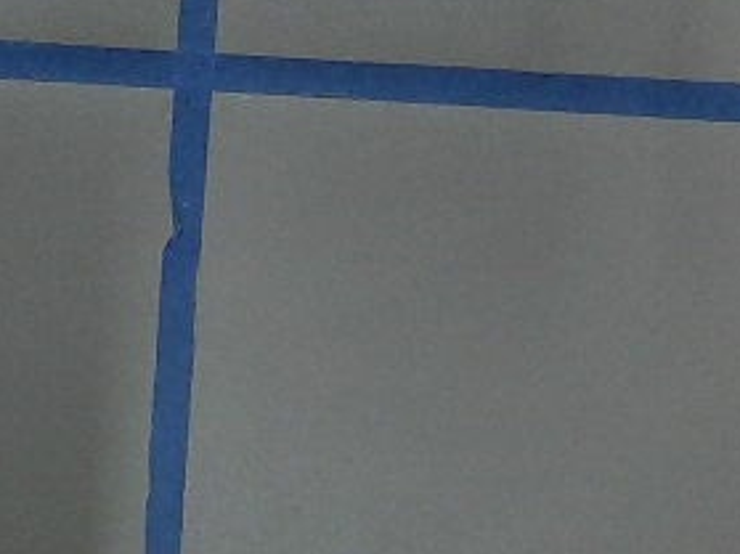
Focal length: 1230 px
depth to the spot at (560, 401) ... 33.5 centimetres.
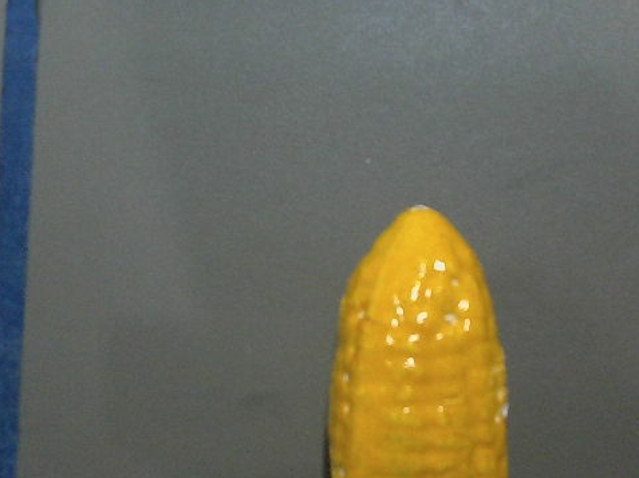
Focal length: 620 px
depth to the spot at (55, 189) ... 17.6 centimetres.
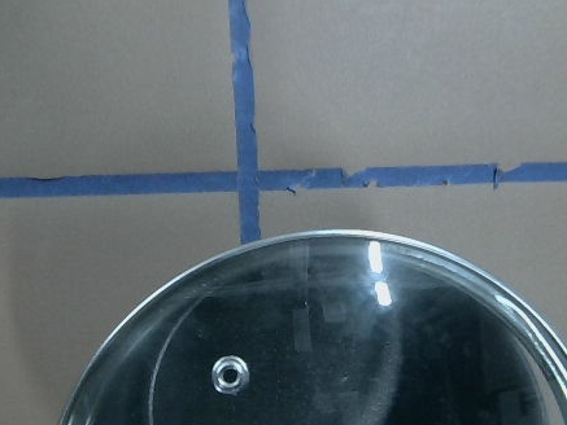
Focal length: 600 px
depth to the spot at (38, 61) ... 29.8 centimetres.
